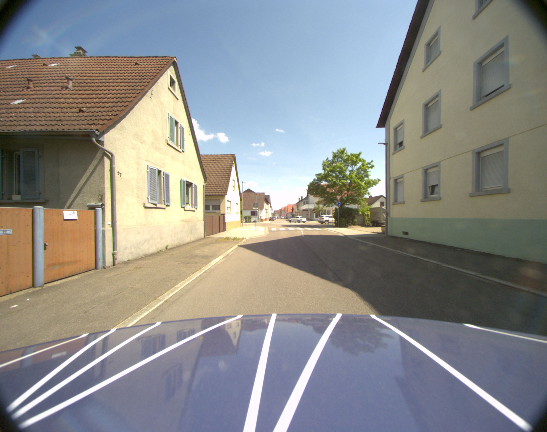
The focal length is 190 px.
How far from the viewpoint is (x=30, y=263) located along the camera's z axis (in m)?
3.97

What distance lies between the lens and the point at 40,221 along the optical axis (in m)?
4.20

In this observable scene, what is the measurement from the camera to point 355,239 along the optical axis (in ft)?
42.0

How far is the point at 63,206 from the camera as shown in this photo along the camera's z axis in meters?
5.51

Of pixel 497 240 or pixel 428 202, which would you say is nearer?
pixel 497 240

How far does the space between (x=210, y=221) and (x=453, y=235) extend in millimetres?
14312

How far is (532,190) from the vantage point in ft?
18.4

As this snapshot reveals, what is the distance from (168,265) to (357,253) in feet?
24.6

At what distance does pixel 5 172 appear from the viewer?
18.3ft

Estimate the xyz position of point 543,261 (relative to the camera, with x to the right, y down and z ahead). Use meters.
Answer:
(7.54, 1.21, 5.39)

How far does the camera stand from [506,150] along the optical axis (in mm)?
6289

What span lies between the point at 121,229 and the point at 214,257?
3.28 meters

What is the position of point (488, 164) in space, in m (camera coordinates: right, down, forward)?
(7.78, -1.94, 6.99)

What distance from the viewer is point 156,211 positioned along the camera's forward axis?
26.1 feet

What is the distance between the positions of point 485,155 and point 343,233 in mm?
10870

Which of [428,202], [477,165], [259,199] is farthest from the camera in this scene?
[259,199]

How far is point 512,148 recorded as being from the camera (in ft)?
20.1

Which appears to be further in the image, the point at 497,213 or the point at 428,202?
the point at 428,202

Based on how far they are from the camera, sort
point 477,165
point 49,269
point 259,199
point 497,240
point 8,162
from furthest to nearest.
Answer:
point 259,199 → point 477,165 → point 497,240 → point 8,162 → point 49,269

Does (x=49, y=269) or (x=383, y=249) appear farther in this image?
(x=383, y=249)

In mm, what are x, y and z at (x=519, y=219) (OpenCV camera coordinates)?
(7588, 43, 5964)

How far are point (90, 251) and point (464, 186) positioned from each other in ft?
43.3

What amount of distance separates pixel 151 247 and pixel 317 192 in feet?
68.6
